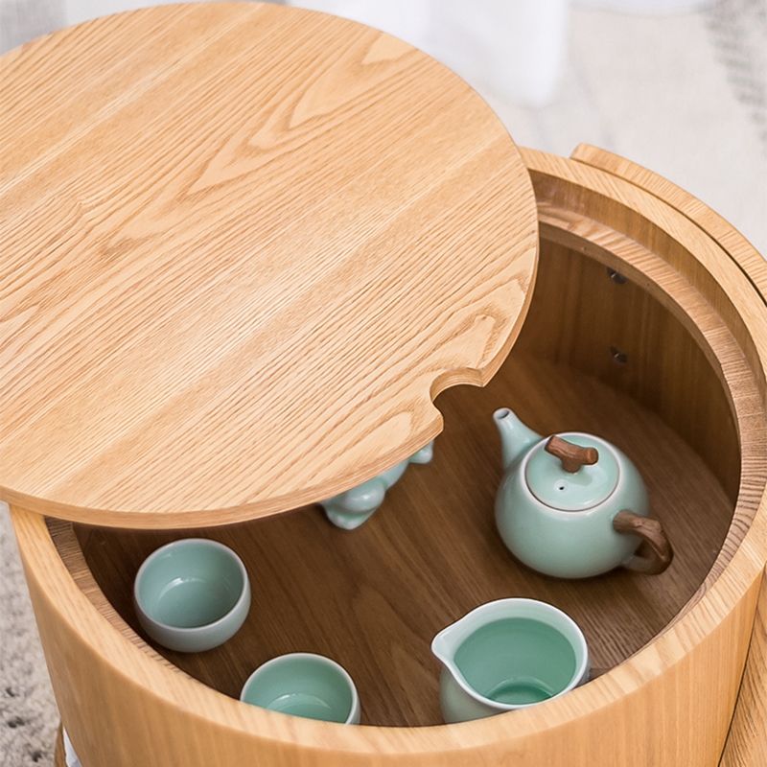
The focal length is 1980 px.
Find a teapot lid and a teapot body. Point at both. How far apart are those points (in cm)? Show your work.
Teapot lid: pixel (572, 476), depth: about 117.9 cm
Teapot body: pixel (569, 526), depth: about 117.2 cm
Offset in the image plane: about 2.9 cm
Depth offset = 117.9 - 117.2 = 0.7 cm
Total distance = sqrt(offset in the image plane^2 + depth offset^2) = sqrt(2.9^2 + 0.7^2) = 3.0 cm
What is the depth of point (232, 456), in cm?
102.3
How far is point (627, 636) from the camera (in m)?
1.188
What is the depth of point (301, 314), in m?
1.078
